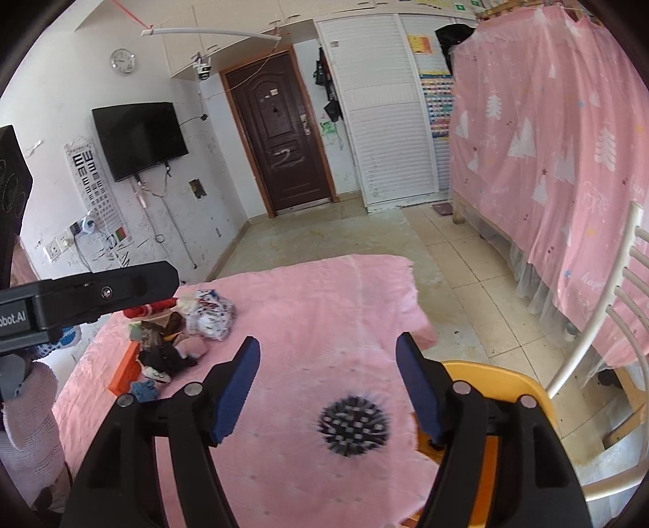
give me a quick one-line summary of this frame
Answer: A gripper's view of a home interior, with a pink-covered surface holding a pile of small items and a spiky round object, and a door and pink curtain behind.
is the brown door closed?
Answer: yes, it's shut
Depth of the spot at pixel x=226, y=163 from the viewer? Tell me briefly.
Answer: It's about 259.9cm away.
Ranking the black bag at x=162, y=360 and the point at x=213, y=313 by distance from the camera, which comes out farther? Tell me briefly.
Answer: The point at x=213, y=313 is further away.
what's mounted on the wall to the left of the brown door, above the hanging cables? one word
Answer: TV
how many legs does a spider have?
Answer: eight
